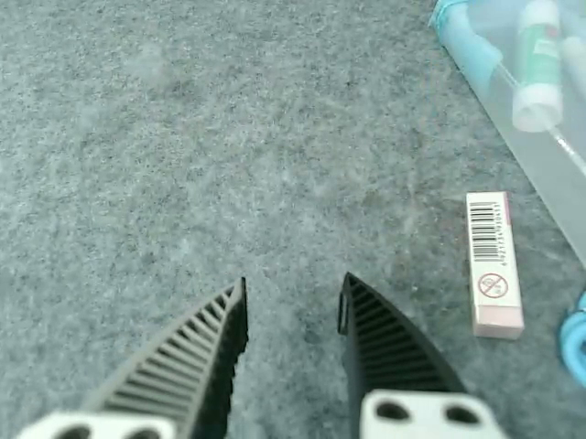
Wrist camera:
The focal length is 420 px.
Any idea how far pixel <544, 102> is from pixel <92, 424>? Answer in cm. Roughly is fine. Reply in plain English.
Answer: Straight-line distance, pixel <544, 102> to pixel <92, 424>: 19 centimetres.
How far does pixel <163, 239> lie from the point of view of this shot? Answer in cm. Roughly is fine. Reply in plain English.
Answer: The camera sees pixel <163, 239> at a depth of 18 centimetres.
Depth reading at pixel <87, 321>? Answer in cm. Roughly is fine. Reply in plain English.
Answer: Pixel <87, 321> appears at a camera distance of 17 centimetres.
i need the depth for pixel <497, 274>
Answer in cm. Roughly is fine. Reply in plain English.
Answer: In camera coordinates, pixel <497, 274> has a depth of 15 centimetres.
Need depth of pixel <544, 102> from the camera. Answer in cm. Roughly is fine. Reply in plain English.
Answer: Pixel <544, 102> appears at a camera distance of 17 centimetres.
